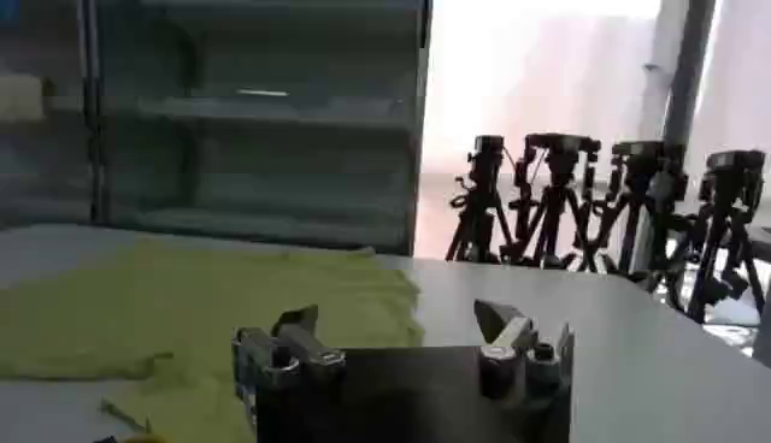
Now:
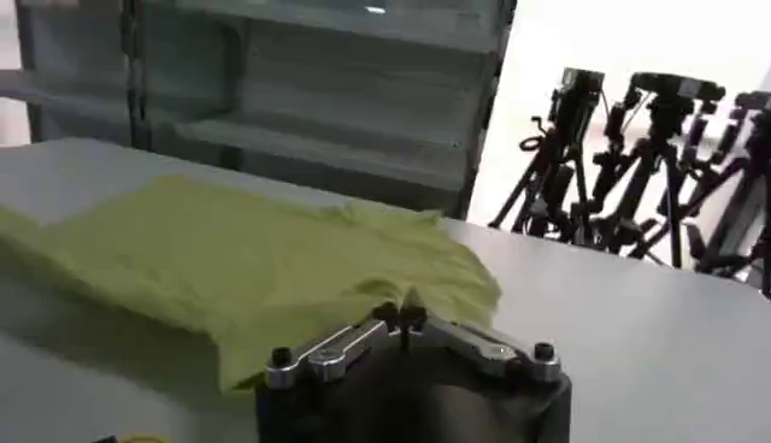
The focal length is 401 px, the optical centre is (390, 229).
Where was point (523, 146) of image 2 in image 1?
[454, 203]
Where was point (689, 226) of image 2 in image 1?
[603, 256]
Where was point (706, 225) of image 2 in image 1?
[614, 252]
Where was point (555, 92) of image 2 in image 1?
[470, 155]
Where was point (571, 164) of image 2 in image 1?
[490, 211]
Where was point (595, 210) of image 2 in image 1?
[521, 250]
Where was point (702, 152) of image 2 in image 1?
[598, 193]
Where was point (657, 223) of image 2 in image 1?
[576, 256]
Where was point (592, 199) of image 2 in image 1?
[516, 241]
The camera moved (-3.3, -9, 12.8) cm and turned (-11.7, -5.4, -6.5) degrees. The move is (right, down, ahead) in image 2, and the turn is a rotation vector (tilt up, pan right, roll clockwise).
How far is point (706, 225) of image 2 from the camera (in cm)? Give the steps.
Match in image 1: (614, 252)
Lens distortion: small
Corrected for the turn = (614, 252) rotated by (11.7, 5.4, 6.5) degrees = (668, 198)
Shift in x = 668 − 706 = -38 px
Pixels from centre = 668 − 390 = 278 px
Depth = (focal length × move right − pixels from centre × move ahead) ÷ shift = (401 × (-3.3) − 278 × 12.8) ÷ (-38) = (-1323.3 − 3558.4) ÷ (-38) = -4881.7 ÷ (-38) = 128.5 cm
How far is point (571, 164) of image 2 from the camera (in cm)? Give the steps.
Match in image 1: (490, 211)
Lens distortion: small
Corrected for the turn = (490, 211) rotated by (11.7, 5.4, 6.5) degrees = (541, 140)
Shift in x = 541 − 571 = -30 px
Pixels from centre = 541 − 390 = 151 px
Depth = (focal length × move right − pixels from centre × move ahead) ÷ shift = (401 × (-3.3) − 151 × 12.8) ÷ (-30) = (-1323.3 − 1932.8) ÷ (-30) = -3256.1 ÷ (-30) = 108.5 cm
